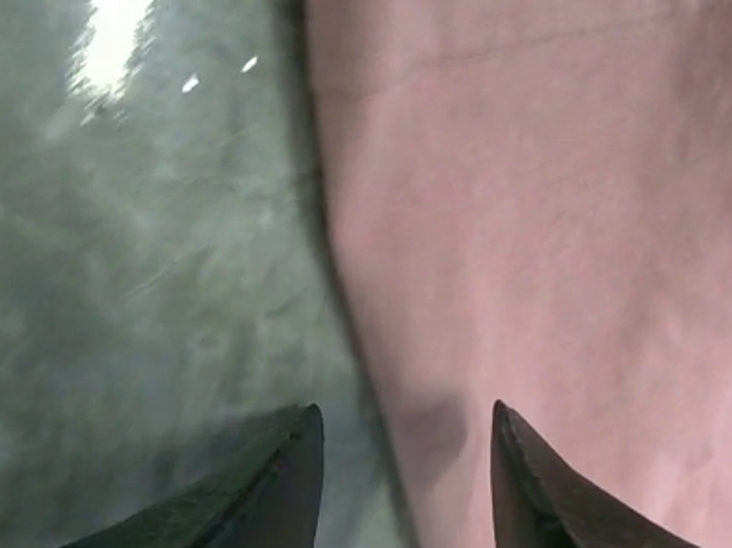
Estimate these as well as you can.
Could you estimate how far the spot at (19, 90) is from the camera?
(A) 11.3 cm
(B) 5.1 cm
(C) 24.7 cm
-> A
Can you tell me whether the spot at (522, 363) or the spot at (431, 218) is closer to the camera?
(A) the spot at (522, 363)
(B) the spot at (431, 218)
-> B
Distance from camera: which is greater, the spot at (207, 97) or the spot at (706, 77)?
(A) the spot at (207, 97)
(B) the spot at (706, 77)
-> B
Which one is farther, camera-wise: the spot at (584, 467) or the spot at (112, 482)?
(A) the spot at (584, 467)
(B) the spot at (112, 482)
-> A
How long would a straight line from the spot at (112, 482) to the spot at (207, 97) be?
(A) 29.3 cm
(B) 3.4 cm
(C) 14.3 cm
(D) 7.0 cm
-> D
